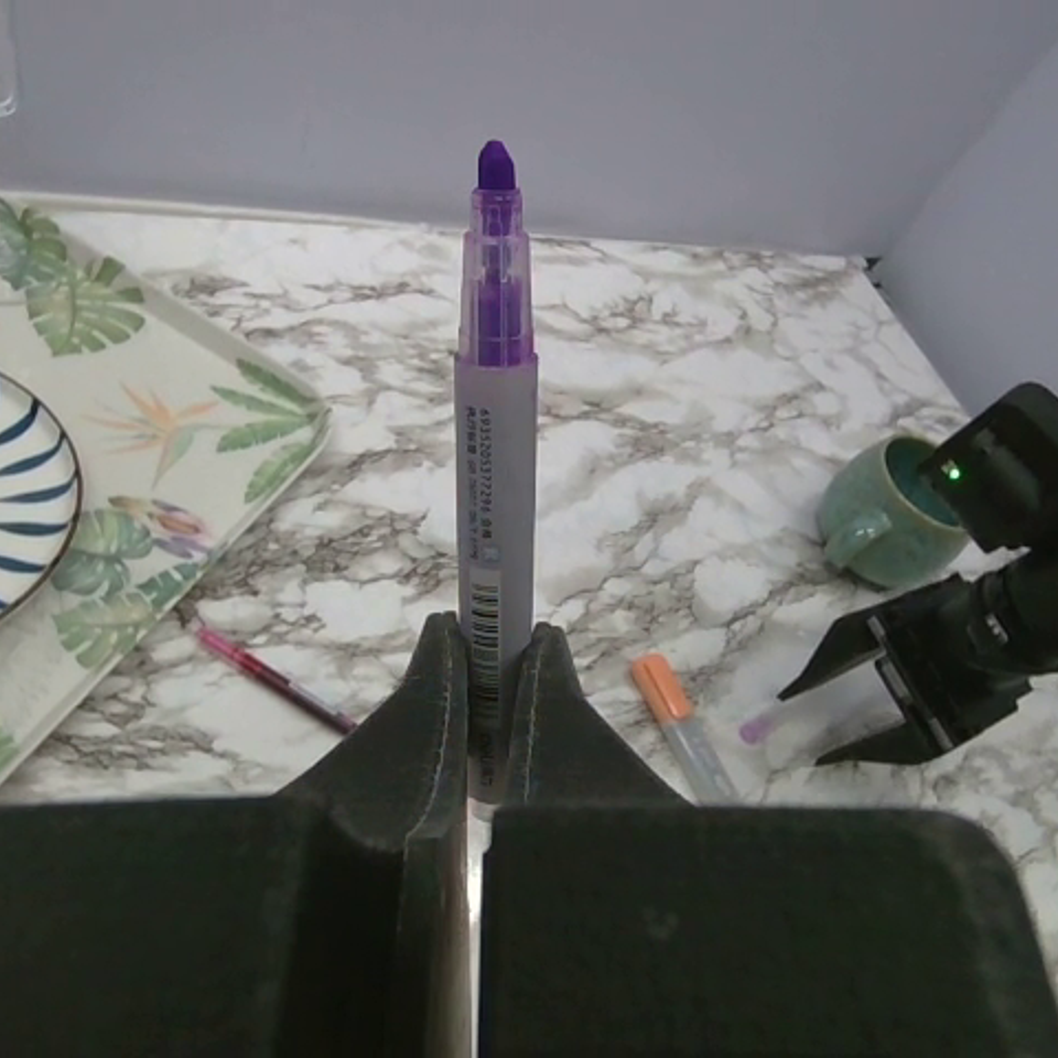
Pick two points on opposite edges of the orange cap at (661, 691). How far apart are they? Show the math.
Real span ~ 4.3 cm
Edges: (644, 655), (675, 719)
Apparent span = sqrt((675 - 644)**2 + (719 - 655)**2) = 71 px
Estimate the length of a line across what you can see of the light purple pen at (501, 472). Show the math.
Real span ~ 1.0 cm
Edges: (457, 472), (534, 472)
Apparent span = 534 - 457 = 77 px
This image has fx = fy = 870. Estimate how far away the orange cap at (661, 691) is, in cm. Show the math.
Depth = focal length * real span / apparent span = 870 * 4.3 / 71 = 52.7 cm
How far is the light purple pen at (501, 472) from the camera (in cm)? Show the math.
Depth = focal length * real span / apparent span = 870 * 1.0 / 77 = 11.3 cm
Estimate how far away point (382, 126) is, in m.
0.66
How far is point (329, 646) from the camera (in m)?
0.49
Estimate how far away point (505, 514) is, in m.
0.12
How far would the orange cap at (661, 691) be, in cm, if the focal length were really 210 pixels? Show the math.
Depth = focal length * real span / apparent span = 210 * 4.3 / 71 = 12.7 cm
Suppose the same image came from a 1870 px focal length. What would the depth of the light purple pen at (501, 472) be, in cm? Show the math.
Depth = focal length * real span / apparent span = 1870 * 1.0 / 77 = 24.3 cm
